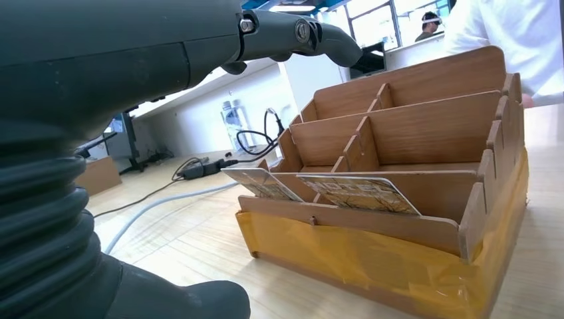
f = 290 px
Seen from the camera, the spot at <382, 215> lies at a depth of 0.170 metres.
